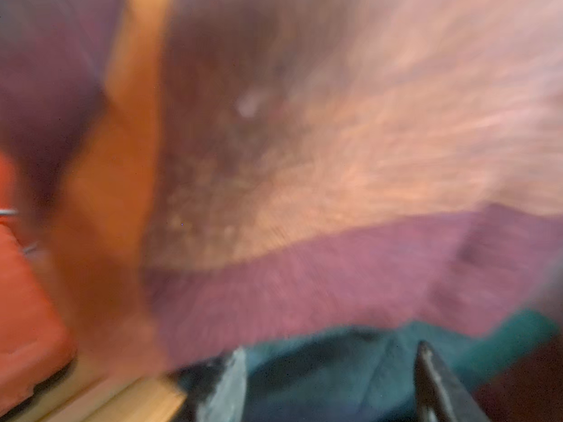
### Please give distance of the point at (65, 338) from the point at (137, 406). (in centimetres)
8.9 centimetres

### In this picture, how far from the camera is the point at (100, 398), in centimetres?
33.1 centimetres

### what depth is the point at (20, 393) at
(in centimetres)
30.1 centimetres

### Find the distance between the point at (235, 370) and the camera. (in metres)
0.094 metres

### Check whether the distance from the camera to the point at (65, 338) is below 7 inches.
no

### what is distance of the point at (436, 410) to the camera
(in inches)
2.8 inches

